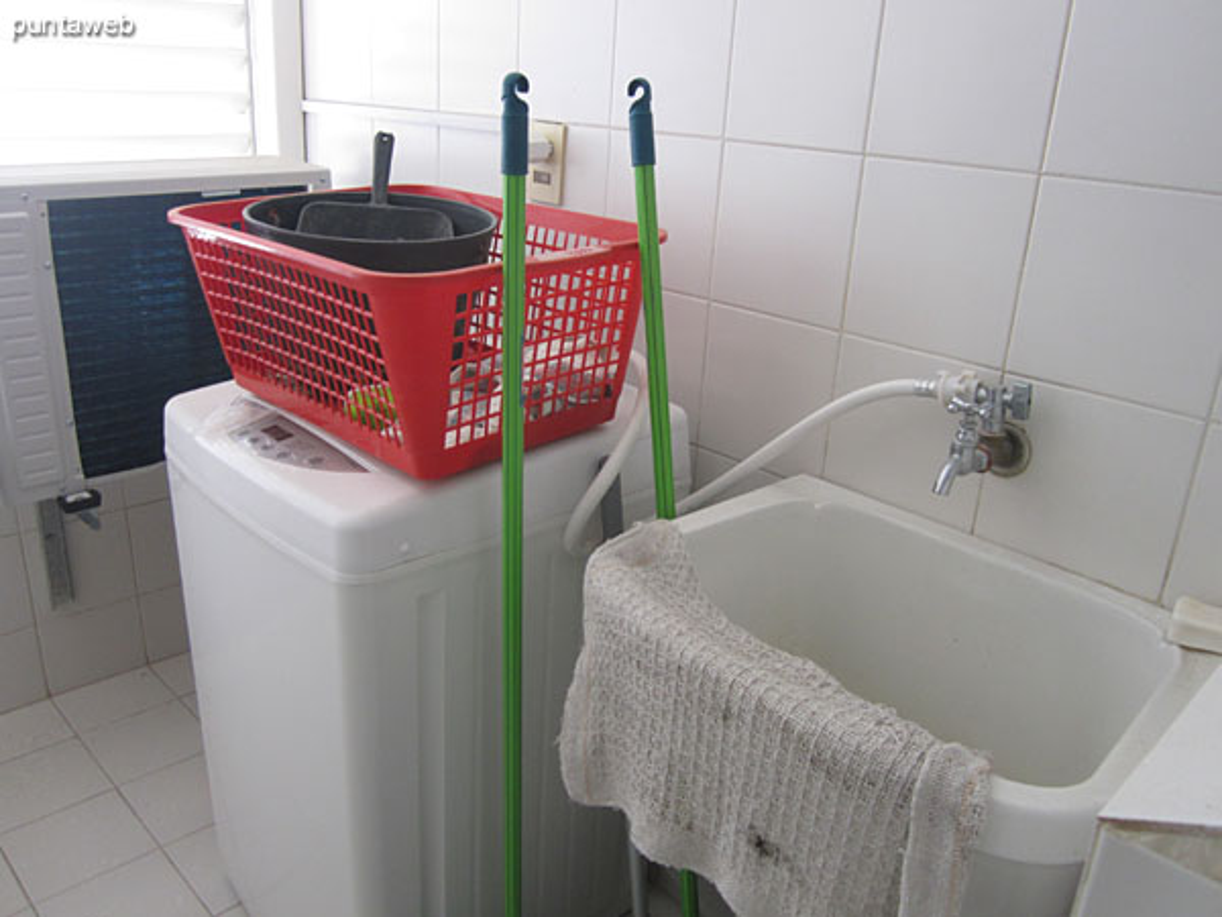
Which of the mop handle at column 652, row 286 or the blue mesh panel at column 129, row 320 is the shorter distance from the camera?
the mop handle
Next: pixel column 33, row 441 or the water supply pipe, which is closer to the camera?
the water supply pipe
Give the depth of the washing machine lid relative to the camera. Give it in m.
approx. 1.57 meters
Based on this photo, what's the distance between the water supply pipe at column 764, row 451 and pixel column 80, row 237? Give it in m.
approx. 1.06 meters
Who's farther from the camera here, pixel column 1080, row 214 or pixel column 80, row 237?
pixel column 80, row 237
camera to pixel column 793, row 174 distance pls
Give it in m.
approx. 1.80 meters
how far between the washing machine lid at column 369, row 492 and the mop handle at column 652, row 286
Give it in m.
approx. 0.40 meters
